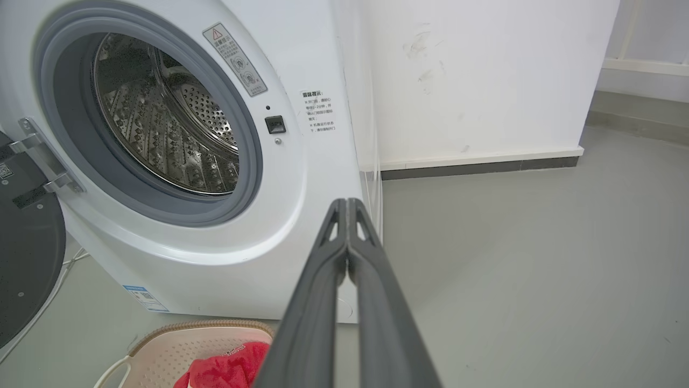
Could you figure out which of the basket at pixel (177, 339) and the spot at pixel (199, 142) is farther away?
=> The spot at pixel (199, 142) is further away.
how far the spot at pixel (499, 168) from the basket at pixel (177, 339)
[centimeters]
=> They're about 107.2 cm apart.
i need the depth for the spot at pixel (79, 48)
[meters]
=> Somewhere near 0.348 m.
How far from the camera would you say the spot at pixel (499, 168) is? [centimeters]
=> It's 95.8 cm away.
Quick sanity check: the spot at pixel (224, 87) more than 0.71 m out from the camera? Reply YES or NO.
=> NO.
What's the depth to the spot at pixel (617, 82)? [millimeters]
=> Roughly 1101 mm.
